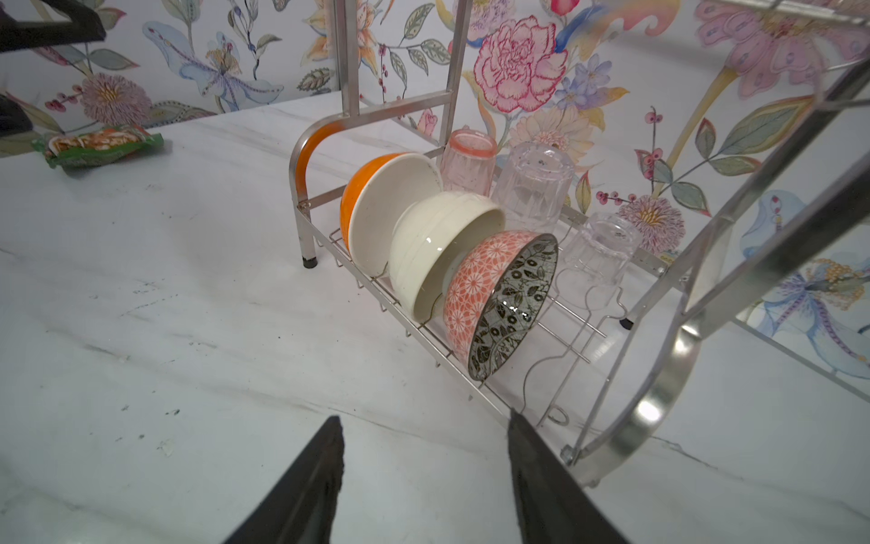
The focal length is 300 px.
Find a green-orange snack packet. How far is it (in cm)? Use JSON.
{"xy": [98, 148], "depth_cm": 42.7}
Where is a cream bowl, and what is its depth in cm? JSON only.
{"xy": [445, 223], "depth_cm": 21.2}
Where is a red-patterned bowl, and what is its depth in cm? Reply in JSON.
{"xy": [481, 312], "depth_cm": 18.7}
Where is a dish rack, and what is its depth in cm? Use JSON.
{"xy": [714, 299], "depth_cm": 15.4}
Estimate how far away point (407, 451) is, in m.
0.24
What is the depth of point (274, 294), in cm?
33.3
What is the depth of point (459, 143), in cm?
34.2
